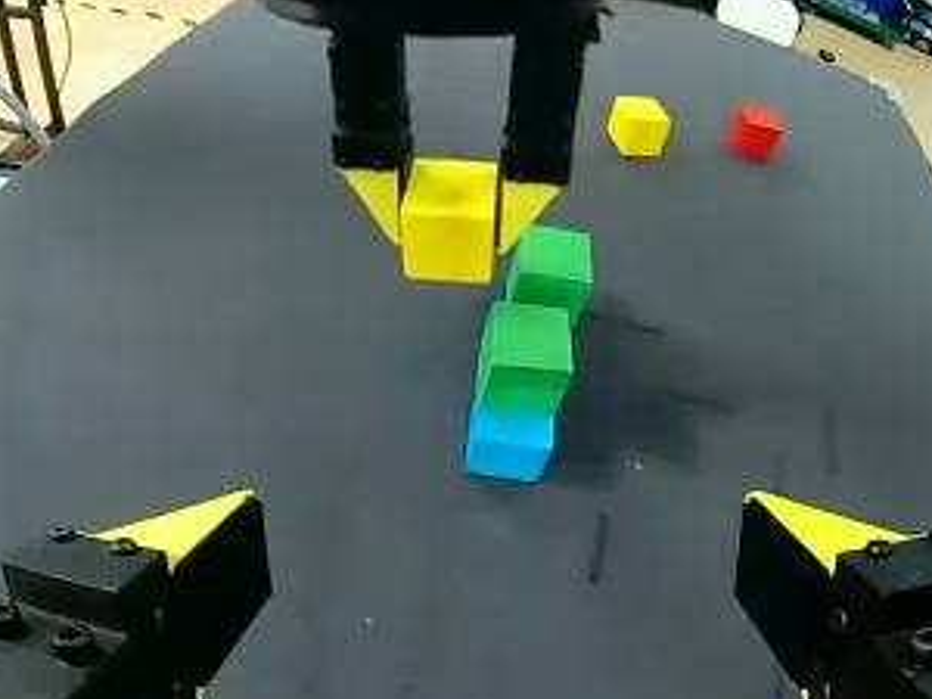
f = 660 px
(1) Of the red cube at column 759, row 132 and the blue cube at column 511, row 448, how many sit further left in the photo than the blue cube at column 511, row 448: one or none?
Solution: None.
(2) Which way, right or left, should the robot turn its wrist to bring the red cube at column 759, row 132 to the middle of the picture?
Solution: Right.
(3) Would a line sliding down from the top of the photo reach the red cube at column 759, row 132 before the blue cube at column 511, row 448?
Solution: Yes.
